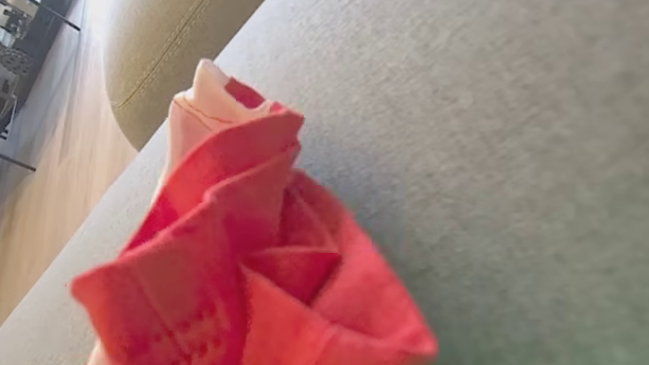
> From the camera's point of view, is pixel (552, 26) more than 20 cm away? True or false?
False
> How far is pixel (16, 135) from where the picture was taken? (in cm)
251.6 cm
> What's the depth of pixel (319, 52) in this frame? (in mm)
177 mm
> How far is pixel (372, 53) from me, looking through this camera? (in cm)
15.7 cm
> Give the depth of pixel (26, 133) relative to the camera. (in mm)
2347 mm
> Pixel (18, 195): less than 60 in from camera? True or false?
False
